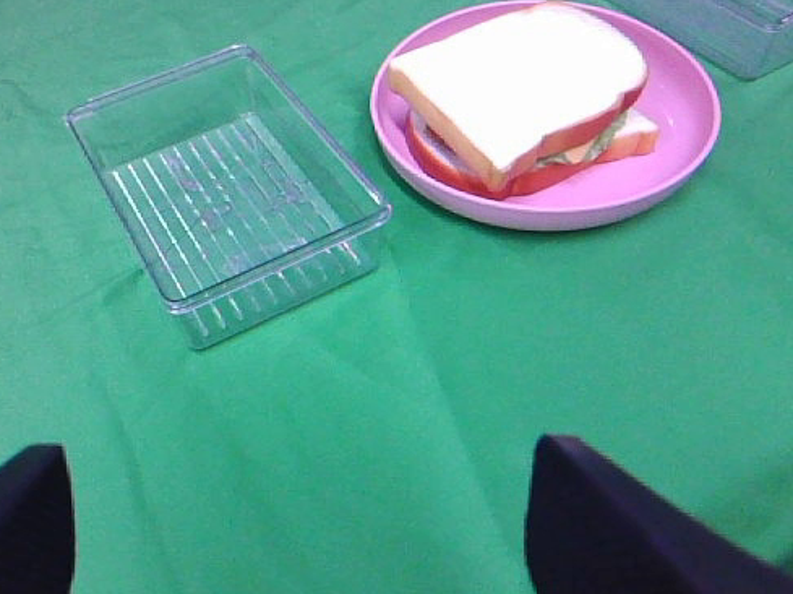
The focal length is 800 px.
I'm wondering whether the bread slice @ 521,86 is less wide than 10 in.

Yes.

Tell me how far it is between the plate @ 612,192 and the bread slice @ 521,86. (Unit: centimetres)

8.4

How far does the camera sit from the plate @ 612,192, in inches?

19.0

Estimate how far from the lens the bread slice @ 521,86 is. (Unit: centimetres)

48.5

